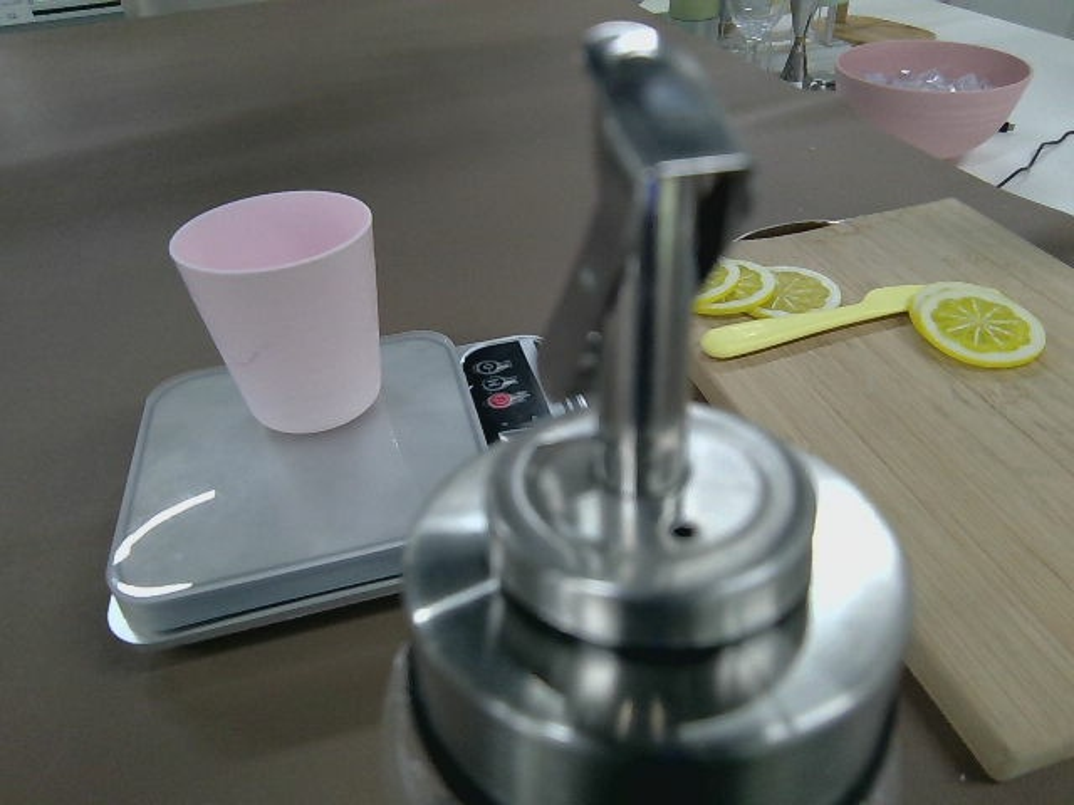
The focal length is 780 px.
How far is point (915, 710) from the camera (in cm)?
26.1
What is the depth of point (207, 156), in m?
0.72
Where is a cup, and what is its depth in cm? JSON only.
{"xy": [286, 344], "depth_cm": 29.4}
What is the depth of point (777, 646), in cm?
11.1
